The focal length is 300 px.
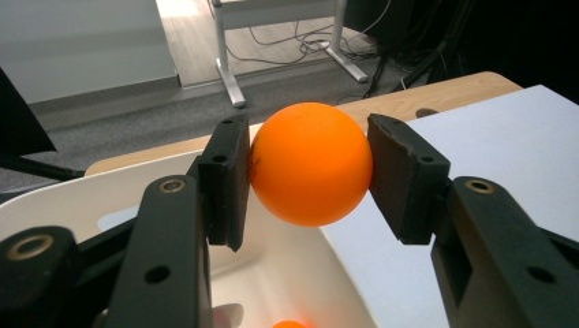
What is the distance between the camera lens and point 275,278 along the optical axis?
0.282 metres

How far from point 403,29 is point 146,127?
1570 millimetres

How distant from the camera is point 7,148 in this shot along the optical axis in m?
0.991

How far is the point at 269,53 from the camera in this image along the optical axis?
6.913ft

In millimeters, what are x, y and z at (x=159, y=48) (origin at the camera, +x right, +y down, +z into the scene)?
(-701, -622, 1585)

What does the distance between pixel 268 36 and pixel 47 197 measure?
7.725ft

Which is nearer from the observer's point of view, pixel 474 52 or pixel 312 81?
pixel 474 52

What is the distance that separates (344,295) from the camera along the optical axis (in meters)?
0.155

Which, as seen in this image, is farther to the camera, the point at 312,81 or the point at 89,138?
the point at 312,81

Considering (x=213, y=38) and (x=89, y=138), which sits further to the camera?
(x=213, y=38)

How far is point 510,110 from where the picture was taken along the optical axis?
509 mm

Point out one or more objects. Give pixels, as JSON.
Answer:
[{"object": "orange ball", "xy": [310, 164]}]

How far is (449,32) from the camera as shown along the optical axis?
1449mm

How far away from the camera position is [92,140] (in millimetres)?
1425

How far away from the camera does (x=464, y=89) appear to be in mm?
595

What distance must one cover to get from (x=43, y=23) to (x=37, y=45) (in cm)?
11.2

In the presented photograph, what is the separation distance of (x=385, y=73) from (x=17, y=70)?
2.030 metres

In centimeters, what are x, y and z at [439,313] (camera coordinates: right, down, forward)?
(13.9, 13.9, 27.3)
